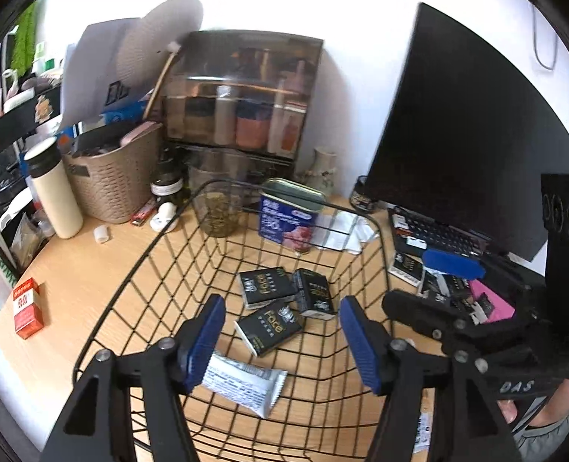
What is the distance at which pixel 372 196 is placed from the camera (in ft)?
1.09

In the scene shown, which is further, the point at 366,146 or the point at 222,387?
the point at 366,146

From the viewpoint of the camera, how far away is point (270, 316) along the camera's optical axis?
23.7 centimetres

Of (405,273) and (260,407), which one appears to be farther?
(405,273)

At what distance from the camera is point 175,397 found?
4.9cm

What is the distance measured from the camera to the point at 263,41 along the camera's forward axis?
10.77 inches

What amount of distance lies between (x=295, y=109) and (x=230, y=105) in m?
0.09

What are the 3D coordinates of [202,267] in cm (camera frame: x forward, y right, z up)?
(29.4, -11.0, -4.9)

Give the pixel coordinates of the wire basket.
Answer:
(358,212)

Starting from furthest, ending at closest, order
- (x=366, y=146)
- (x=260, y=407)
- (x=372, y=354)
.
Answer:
1. (x=366, y=146)
2. (x=260, y=407)
3. (x=372, y=354)

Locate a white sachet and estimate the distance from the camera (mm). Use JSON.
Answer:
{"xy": [243, 386], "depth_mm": 174}

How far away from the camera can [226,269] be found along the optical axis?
0.985ft

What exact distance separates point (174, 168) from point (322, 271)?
10.73 inches

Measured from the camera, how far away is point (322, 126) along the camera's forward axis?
41.4cm

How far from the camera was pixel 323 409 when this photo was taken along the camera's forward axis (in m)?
0.18

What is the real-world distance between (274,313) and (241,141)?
241 millimetres

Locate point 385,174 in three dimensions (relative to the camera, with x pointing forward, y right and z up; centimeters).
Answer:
(30.7, 14.8, 8.3)

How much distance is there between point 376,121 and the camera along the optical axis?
15.21 inches

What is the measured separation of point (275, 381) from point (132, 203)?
1.098 ft
